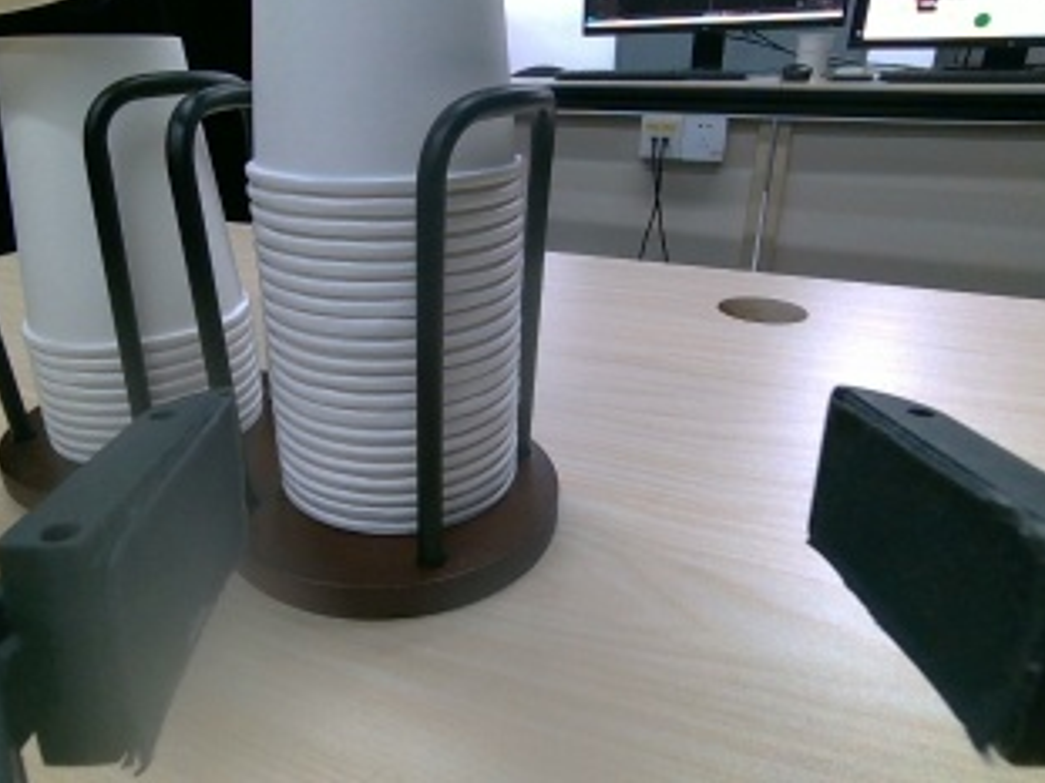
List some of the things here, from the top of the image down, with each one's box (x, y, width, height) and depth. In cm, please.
1. white power outlet: [679, 114, 50, 47], 147.4 cm
2. white power outlet: [638, 114, 47, 44], 150.8 cm

